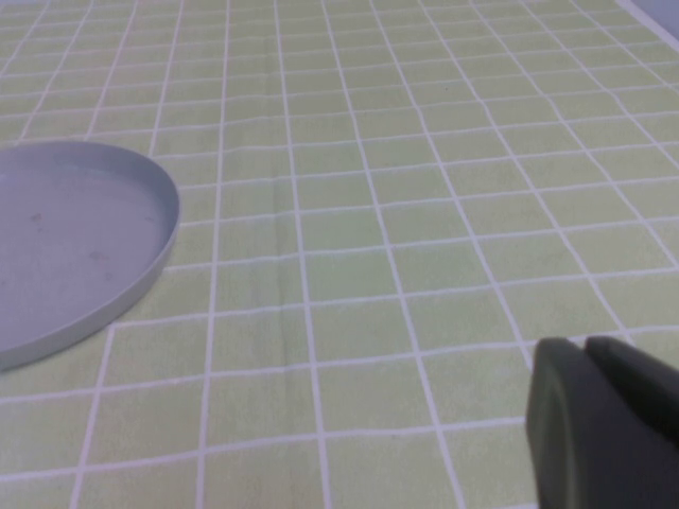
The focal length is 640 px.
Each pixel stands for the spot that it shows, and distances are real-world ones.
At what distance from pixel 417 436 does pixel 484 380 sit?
0.149ft

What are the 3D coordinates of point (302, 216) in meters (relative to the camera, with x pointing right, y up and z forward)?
(-0.022, 0.032, 0.400)

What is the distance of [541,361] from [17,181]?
1.334 feet

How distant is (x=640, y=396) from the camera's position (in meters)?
0.09

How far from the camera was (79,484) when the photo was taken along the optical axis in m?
0.27

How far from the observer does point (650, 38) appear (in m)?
0.59

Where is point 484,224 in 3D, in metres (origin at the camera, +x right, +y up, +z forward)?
(0.089, 0.027, 0.389)

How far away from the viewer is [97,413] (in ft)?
0.96

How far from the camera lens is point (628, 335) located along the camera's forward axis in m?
0.32

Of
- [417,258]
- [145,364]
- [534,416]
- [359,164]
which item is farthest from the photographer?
[359,164]

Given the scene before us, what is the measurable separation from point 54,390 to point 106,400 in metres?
0.03

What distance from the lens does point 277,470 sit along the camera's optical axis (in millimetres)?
268

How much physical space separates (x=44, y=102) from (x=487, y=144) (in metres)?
0.36

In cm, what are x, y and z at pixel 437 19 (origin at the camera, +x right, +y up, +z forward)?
(9.9, 24.7, 64.2)

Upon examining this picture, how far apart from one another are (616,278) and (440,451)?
15.1 cm

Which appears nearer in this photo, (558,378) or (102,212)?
(558,378)

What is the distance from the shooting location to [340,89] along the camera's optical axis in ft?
1.76

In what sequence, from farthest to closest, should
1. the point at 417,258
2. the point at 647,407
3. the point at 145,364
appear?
1. the point at 417,258
2. the point at 145,364
3. the point at 647,407

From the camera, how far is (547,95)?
51.3 cm

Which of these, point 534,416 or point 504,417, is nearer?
point 534,416

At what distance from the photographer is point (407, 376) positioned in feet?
0.99

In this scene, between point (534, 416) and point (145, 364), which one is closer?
point (534, 416)

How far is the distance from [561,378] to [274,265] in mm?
275
